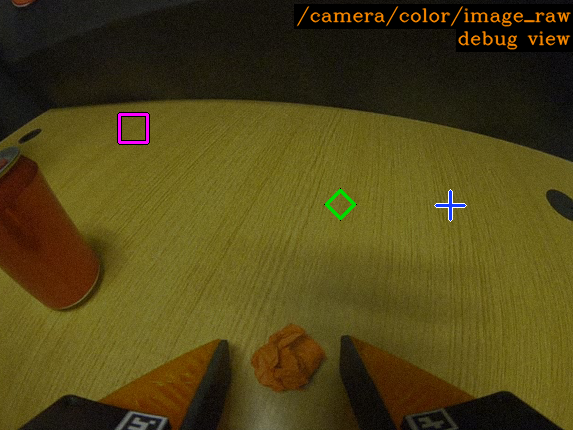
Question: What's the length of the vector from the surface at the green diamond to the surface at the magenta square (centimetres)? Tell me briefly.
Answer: Roughly 32.8 centimetres in a straight line.

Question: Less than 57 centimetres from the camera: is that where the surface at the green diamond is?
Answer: Yep.

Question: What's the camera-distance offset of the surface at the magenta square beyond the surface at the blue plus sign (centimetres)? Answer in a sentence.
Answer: The surface at the magenta square sits 13.6 centimetres further back.

